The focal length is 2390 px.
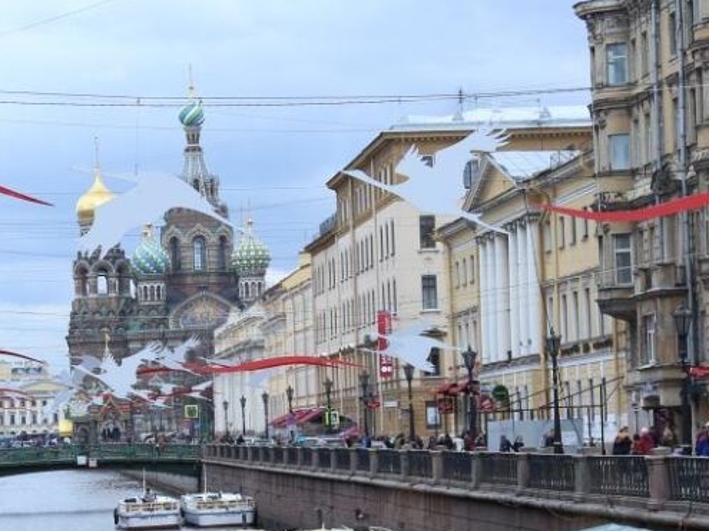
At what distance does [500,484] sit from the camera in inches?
1992

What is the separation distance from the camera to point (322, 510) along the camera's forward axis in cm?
7857

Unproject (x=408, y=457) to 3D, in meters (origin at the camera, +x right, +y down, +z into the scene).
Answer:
(1.47, 5.19, 64.44)

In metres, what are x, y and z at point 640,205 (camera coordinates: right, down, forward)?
(8.09, -1.69, 67.91)

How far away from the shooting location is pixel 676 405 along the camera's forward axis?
2641 inches

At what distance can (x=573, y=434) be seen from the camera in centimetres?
6735

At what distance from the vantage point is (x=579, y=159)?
76424 millimetres

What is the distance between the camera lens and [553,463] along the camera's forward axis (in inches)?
1772

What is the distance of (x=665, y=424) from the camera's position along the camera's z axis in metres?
65.2

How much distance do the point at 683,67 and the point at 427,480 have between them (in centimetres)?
1352

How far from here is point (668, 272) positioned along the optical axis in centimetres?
6595

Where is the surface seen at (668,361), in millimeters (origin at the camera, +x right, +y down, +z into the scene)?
(8717, 2673, 66581)

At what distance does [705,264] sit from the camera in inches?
2451
